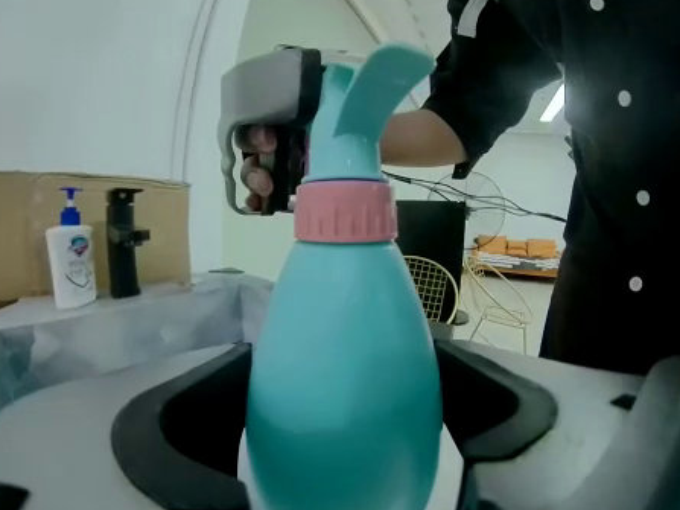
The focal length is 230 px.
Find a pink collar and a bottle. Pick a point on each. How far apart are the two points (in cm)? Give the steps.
Pink collar: pixel (346, 213), depth: about 7.8 cm
Bottle: pixel (343, 347), depth: about 6.9 cm
Offset across the image: about 4.3 cm
Depth offset = 7.8 - 6.9 = 0.9 cm
Straight-line distance = sqrt(offset across the image^2 + depth offset^2) = sqrt(4.3^2 + 0.9^2) = 4.4 cm
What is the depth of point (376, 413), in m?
0.065
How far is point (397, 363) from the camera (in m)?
0.071
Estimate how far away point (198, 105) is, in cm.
46.0
